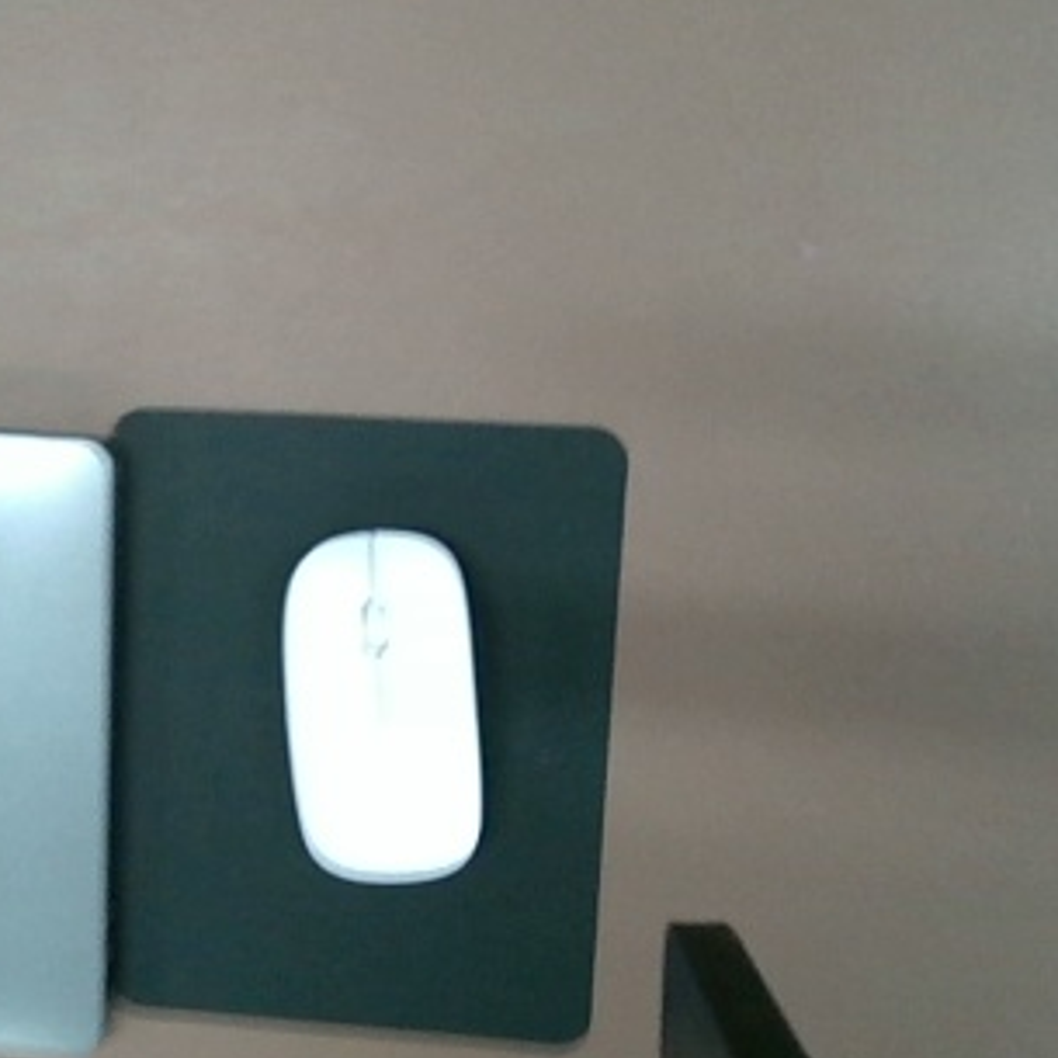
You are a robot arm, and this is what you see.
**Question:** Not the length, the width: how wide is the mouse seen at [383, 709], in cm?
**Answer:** roughly 5.9 cm

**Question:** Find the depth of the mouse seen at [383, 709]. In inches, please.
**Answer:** Around 16.3 in.

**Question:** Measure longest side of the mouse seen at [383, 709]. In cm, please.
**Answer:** I make the mouse seen at [383, 709] about 11.2 cm.

